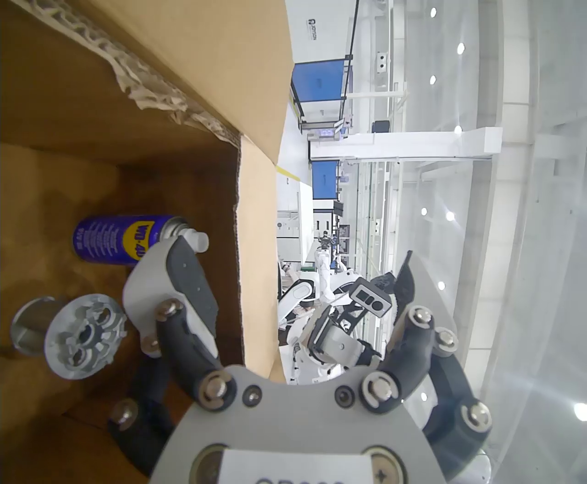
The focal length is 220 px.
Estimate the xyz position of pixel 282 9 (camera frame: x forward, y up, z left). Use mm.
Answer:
(167, 190, 14)

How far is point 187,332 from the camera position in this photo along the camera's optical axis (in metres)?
0.071

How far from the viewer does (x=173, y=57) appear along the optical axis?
82 millimetres

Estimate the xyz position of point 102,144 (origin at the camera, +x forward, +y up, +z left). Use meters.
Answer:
(0.159, 0.075, 0.150)

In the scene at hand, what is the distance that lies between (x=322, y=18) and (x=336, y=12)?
0.603 ft

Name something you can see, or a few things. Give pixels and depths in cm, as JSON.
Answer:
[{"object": "blue spray can", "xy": [119, 241], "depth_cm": 17.3}]

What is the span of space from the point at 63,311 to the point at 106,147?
12.7 cm

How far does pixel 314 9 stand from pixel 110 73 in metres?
3.301

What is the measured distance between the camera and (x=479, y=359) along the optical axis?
14.327 feet

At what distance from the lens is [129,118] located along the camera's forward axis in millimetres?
119

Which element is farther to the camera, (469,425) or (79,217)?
(79,217)

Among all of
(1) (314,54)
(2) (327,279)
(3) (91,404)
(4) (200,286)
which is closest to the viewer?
(4) (200,286)

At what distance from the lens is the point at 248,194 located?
0.171 meters

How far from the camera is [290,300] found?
2009mm

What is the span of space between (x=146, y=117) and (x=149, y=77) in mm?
45

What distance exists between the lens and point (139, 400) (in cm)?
6.7

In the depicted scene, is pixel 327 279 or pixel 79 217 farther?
pixel 327 279

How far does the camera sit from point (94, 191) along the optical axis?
0.200 metres
